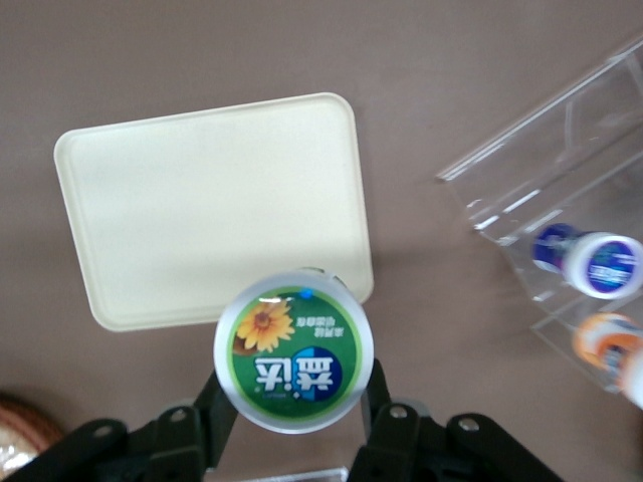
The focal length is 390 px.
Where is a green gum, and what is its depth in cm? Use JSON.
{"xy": [293, 352], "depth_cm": 13.3}
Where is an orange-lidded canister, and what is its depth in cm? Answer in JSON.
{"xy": [608, 341], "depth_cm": 31.2}
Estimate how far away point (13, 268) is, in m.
0.52
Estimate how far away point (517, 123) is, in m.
0.46
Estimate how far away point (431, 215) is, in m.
0.48
